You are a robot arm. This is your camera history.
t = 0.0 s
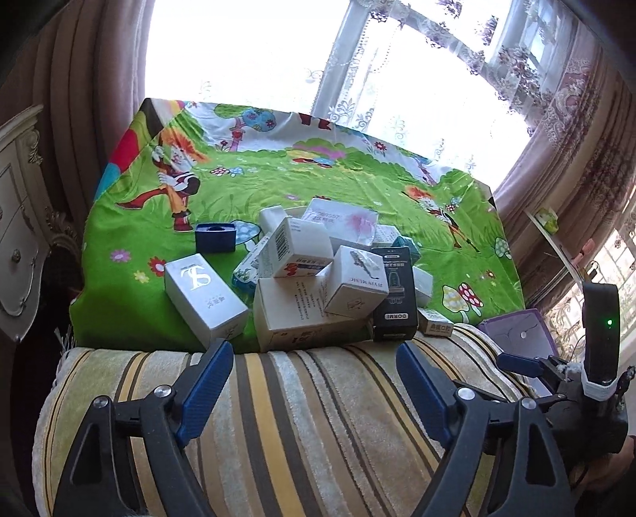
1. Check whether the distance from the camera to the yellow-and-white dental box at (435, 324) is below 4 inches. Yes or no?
no
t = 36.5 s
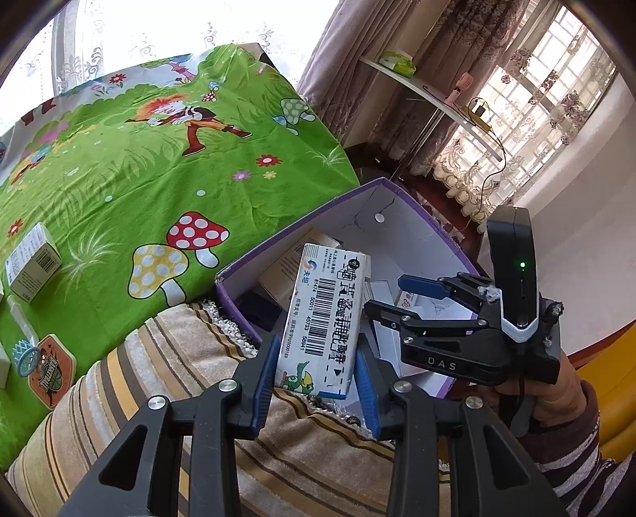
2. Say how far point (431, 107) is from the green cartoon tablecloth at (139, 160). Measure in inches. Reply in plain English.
The distance from point (431, 107) to the green cartoon tablecloth at (139, 160) is 60.7 inches.
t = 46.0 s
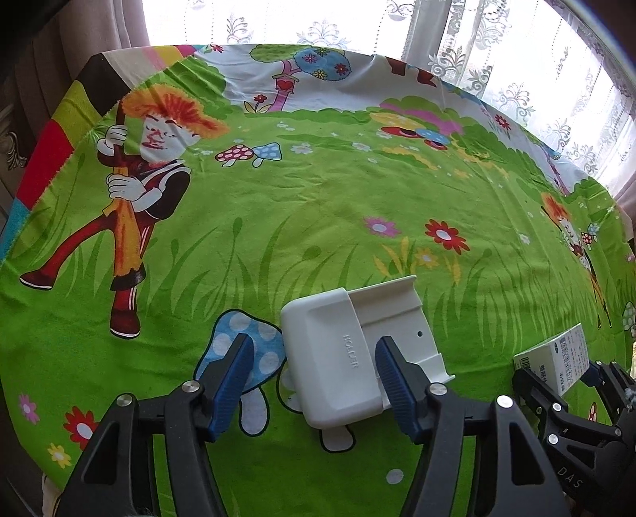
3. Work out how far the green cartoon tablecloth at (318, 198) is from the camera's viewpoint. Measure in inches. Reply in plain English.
In this image, the depth of the green cartoon tablecloth at (318, 198) is roughly 7.1 inches.
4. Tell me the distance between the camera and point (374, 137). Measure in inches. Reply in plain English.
Point (374, 137) has a depth from the camera of 9.6 inches.
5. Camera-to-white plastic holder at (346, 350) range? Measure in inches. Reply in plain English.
Along the camera's viewing axis, the white plastic holder at (346, 350) is 4.0 inches out.
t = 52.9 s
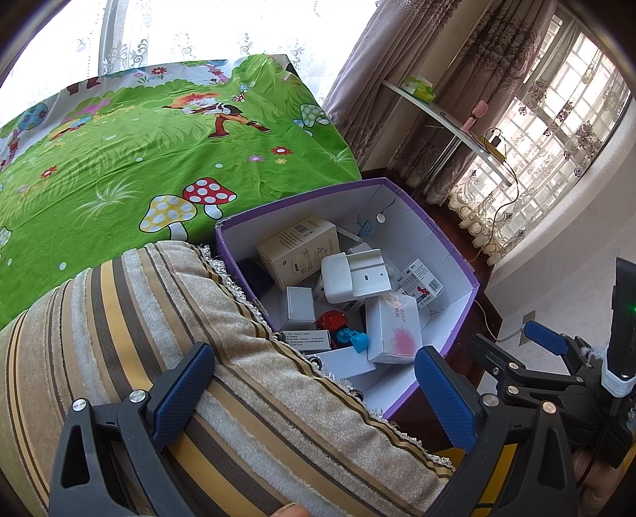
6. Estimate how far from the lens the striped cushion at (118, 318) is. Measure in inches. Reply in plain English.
Along the camera's viewing axis, the striped cushion at (118, 318) is 3.7 inches out.
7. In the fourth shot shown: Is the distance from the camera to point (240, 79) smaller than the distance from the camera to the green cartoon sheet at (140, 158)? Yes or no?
no
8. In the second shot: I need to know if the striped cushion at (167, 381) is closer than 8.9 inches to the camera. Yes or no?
yes
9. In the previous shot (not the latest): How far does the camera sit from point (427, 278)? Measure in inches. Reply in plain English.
The depth of point (427, 278) is 6.0 inches.
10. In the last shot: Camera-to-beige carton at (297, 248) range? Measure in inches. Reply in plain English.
From where the picture was taken, the beige carton at (297, 248) is about 11.4 inches away.
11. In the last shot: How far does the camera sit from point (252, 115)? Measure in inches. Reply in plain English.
From where the picture was taken, point (252, 115) is about 15.6 inches away.
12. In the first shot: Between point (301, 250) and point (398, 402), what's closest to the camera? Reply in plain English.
Between point (301, 250) and point (398, 402), the lens is nearest to point (398, 402).
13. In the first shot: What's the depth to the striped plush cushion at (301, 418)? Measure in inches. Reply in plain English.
The camera's distance to the striped plush cushion at (301, 418) comes out to 4.8 inches.
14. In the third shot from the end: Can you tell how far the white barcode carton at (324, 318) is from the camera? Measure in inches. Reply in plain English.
The white barcode carton at (324, 318) appears at a camera distance of 4.2 inches.
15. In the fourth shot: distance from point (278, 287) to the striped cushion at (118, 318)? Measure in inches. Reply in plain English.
A string stretched from point (278, 287) to the striped cushion at (118, 318) would measure 9.9 inches.
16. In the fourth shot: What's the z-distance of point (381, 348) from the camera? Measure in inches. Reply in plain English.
The estimated depth of point (381, 348) from the camera is 10.1 inches.
